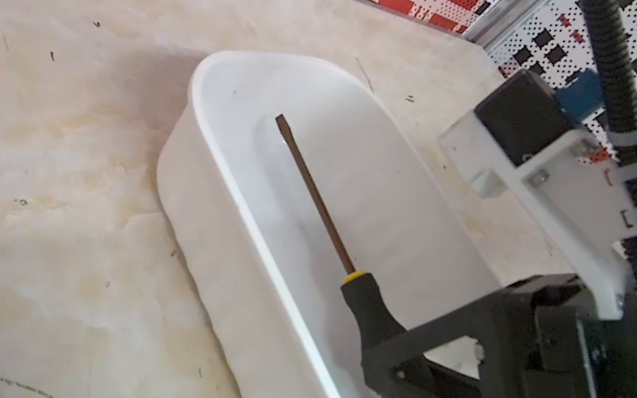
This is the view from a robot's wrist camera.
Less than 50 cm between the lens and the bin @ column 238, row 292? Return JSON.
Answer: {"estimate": true}
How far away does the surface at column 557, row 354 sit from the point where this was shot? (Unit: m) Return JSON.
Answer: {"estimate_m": 0.197}
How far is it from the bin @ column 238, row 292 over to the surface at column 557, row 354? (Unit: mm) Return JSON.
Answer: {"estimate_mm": 115}
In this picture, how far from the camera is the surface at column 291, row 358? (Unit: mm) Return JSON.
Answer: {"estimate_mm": 209}
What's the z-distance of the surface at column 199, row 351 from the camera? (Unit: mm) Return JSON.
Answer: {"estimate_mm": 241}
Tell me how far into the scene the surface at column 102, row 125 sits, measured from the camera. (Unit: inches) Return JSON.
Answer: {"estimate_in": 10.5}
